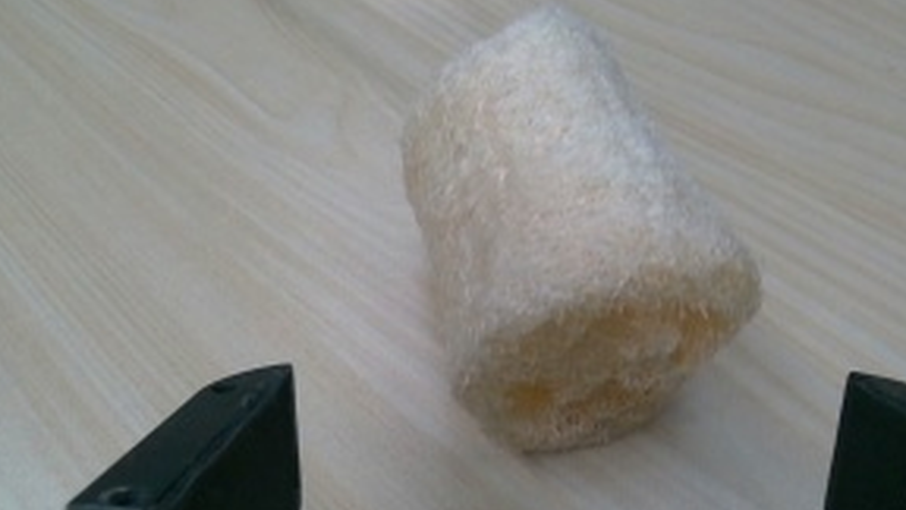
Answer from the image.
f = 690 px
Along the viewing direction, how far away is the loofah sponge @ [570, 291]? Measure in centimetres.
11.5 cm
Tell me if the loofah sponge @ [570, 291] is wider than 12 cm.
No
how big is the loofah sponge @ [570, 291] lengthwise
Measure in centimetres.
8.7 cm
